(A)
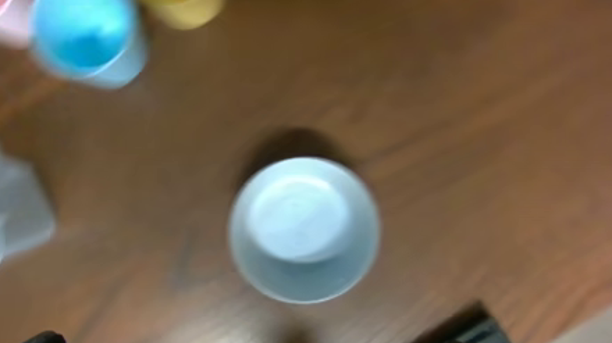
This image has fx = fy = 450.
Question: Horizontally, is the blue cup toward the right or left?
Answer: Left

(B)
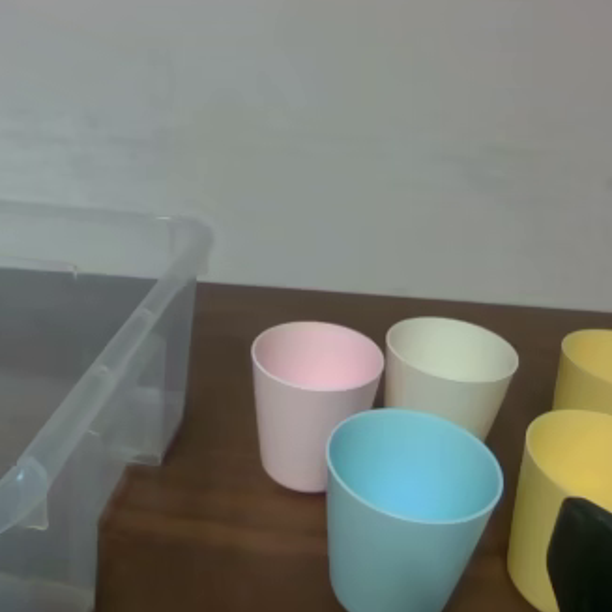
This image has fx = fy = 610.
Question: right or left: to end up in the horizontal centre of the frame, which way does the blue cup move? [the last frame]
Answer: Left

